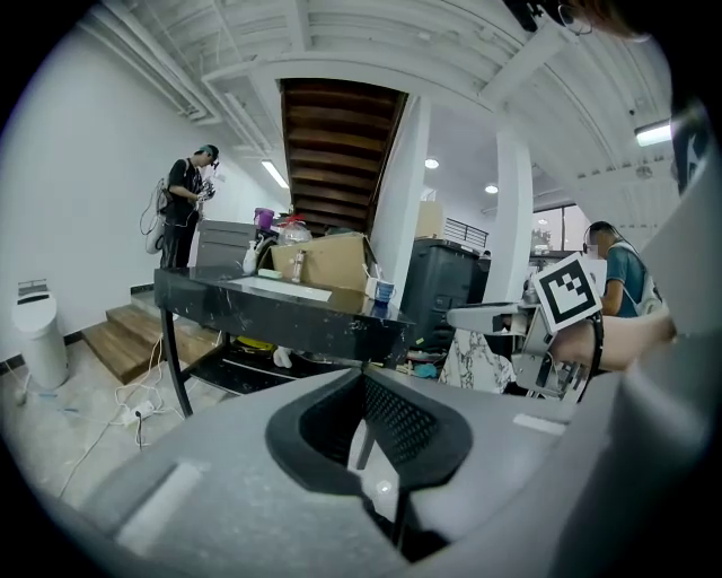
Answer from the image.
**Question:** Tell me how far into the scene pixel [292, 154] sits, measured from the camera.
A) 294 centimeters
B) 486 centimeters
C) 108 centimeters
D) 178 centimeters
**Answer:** D

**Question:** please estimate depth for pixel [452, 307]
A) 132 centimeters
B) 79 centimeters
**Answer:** A

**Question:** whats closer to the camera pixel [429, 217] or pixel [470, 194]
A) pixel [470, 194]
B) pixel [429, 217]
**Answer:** B

